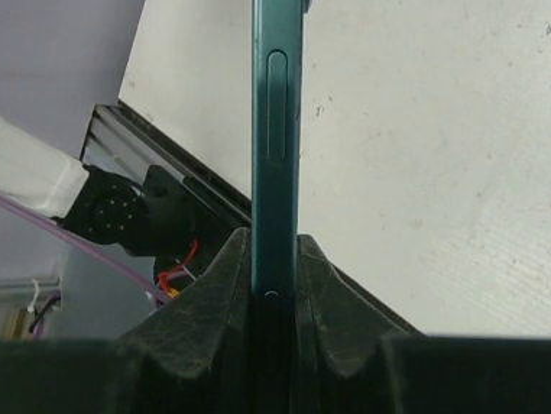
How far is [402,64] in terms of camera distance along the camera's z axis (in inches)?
16.89

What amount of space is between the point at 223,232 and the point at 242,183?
52 mm

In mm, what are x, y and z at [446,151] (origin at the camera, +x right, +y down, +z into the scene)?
(121, -40, 400)

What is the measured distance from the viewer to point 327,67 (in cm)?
48.8

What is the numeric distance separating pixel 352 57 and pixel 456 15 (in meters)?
0.098

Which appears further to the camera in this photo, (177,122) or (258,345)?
(177,122)

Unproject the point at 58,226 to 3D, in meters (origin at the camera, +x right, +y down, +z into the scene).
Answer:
(-0.193, 0.017, 0.510)

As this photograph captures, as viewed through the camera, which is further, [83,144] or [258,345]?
[83,144]

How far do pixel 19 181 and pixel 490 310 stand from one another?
37.8cm

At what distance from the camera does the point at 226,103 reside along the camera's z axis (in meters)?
0.593

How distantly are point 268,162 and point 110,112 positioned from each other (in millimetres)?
737

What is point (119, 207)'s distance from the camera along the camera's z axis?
0.533m

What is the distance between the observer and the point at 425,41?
41.4cm

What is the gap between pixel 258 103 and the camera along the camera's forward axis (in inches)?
3.53

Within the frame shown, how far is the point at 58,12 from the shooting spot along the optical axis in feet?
2.353

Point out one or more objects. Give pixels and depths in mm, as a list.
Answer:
- phone (276, 42): 86 mm

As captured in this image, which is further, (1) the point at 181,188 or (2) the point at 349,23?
(1) the point at 181,188

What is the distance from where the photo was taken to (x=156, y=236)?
569mm
